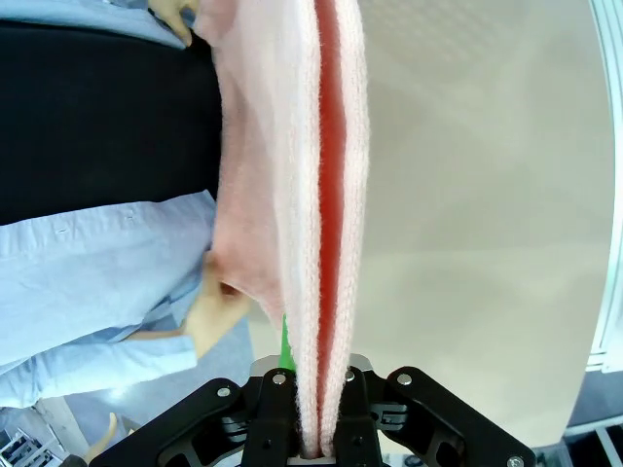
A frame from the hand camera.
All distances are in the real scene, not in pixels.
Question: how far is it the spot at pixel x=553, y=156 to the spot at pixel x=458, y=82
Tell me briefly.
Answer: roughly 16.7cm

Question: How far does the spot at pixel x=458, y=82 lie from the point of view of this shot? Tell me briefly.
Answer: The camera is 40.8cm from the spot at pixel x=458, y=82.

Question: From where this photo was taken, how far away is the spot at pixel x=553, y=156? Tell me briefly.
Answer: 39.5cm from the camera.

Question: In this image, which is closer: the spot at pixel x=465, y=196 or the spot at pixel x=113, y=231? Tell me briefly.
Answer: The nearer one is the spot at pixel x=113, y=231.

